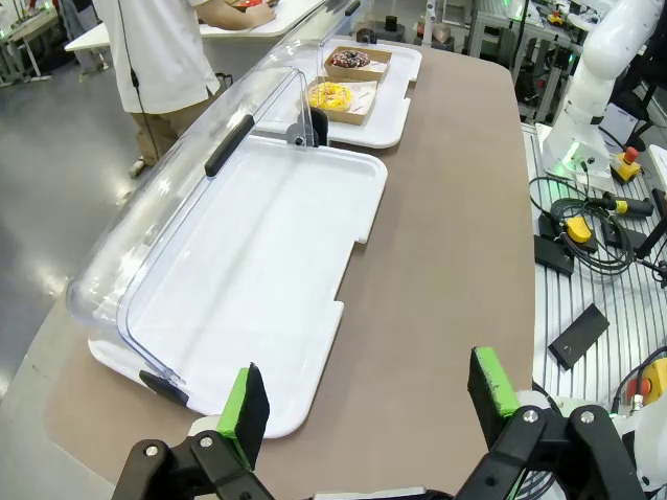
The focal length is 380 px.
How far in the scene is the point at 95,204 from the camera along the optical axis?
1808 mm

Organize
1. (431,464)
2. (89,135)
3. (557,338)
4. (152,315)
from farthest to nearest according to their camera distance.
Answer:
(89,135) > (557,338) > (152,315) > (431,464)

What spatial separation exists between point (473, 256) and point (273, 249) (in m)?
0.29

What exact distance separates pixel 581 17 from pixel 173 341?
99.89 inches

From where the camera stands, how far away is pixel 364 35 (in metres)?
0.88

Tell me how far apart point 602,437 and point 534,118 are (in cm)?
259.2

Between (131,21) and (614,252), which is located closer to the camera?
(614,252)

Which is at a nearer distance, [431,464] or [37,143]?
[431,464]

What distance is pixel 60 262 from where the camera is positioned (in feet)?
5.20

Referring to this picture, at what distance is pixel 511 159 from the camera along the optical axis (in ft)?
2.17

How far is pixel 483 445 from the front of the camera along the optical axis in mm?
369

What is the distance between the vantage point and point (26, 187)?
193.1cm

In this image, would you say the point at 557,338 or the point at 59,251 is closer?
the point at 557,338

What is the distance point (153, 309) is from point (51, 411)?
0.697 feet

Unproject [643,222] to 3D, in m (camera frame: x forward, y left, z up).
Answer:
(0.754, -0.811, 0.075)

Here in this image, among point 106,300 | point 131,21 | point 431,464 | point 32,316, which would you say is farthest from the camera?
point 32,316

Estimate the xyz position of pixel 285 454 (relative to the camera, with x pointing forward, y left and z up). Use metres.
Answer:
(0.367, 0.051, -0.221)

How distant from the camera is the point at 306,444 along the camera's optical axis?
1.229 feet

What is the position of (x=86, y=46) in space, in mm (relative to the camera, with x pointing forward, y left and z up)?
(1293, 1130, 935)

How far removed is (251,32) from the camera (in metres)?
1.09

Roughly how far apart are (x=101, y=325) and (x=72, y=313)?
0.05 metres

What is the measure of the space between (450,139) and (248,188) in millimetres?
391

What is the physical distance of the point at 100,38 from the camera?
4.325 feet
